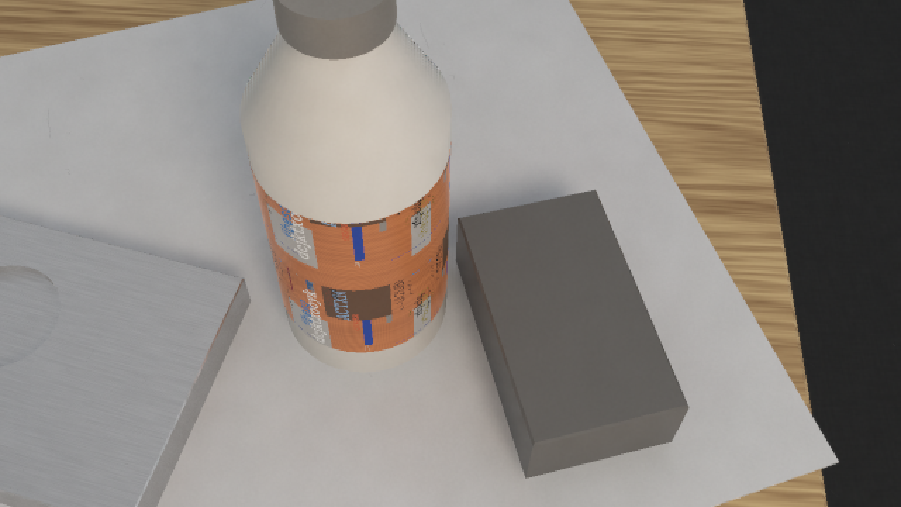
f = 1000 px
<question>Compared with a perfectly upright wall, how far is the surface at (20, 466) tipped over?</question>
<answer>90°.</answer>
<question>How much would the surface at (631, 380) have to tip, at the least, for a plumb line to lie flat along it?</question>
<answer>90°.</answer>
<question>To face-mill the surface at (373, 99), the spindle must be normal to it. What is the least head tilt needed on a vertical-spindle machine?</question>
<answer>62°.</answer>
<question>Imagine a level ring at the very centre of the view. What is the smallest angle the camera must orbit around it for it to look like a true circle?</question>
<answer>33°.</answer>
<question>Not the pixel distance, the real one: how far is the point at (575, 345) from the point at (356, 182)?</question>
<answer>4 inches.</answer>
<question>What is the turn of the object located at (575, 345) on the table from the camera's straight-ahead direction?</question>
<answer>16°.</answer>
